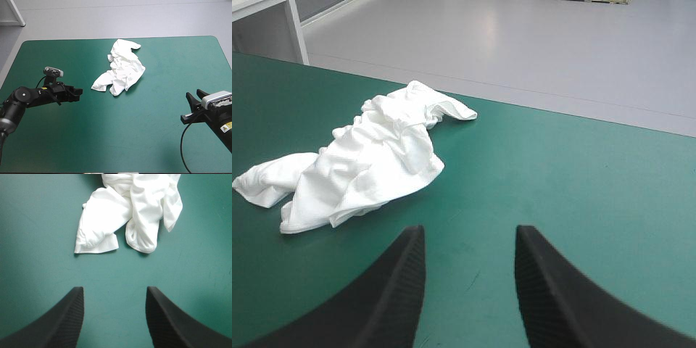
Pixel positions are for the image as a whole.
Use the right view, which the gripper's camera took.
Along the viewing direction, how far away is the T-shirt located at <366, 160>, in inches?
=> roughly 18.1 inches
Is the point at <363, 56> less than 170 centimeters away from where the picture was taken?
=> no
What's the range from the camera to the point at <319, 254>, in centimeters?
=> roughly 42.3 centimeters
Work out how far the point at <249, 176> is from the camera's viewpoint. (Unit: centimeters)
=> roughly 49.2 centimeters
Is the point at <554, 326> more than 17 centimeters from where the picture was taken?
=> no
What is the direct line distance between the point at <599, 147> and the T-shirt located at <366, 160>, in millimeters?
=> roughly 393 millimeters
